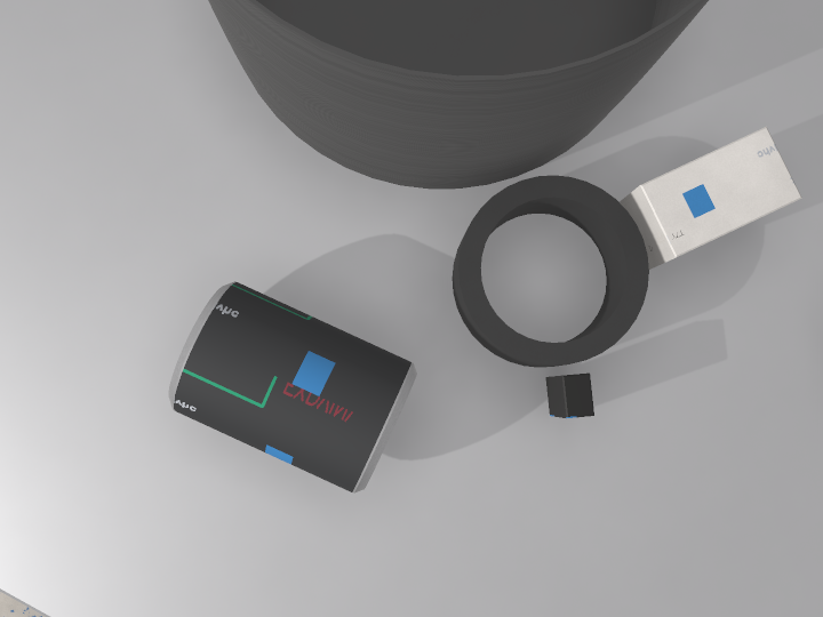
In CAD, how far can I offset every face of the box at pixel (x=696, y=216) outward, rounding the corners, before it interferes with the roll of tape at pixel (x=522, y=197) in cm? 0.7
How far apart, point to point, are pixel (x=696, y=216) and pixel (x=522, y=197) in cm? 8.9
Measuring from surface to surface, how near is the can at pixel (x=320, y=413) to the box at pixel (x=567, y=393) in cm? 7.3
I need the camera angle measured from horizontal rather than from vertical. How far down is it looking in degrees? 85
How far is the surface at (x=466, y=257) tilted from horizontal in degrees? 0
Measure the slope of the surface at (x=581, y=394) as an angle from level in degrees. 0
